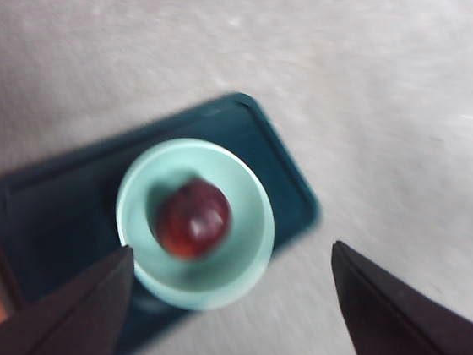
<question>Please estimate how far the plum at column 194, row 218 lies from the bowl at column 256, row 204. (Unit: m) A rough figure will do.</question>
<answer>0.06 metres.</answer>
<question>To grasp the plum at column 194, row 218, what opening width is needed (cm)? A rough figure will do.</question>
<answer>6 centimetres.</answer>
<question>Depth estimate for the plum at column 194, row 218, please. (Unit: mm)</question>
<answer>293 millimetres.</answer>
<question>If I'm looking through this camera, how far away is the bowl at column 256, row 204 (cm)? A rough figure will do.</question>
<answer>33 centimetres.</answer>
